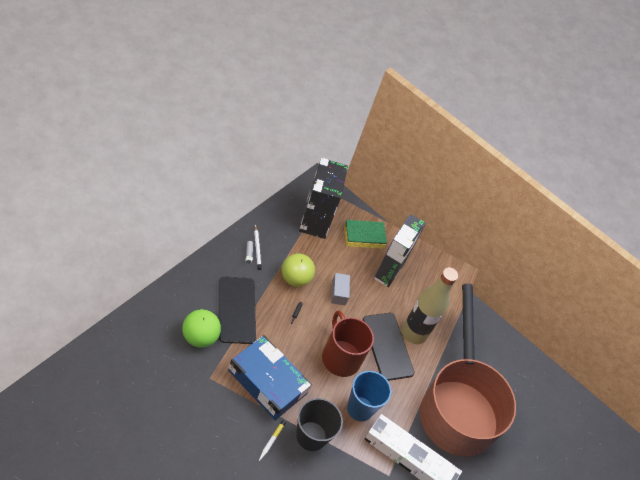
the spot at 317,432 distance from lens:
1.70 meters
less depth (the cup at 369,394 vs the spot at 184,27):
the cup at 369,394
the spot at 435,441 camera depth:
1.74 meters
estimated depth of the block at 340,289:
1.87 meters
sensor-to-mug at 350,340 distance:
1.82 meters
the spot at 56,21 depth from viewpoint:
3.49 meters
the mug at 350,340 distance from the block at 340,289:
0.12 meters
